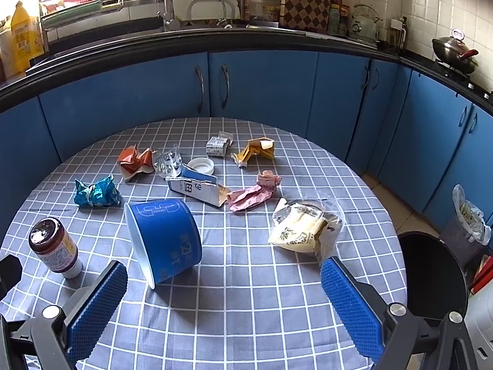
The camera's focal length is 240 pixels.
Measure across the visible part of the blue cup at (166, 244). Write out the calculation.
True size ≈ 7.2 cm
Edges: (156, 199), (174, 276)
Size in pixels = √((174 − 156)² + (276 − 199)²) = 79 px
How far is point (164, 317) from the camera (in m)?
0.20
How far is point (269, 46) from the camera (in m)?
0.53
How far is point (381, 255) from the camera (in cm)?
24.9
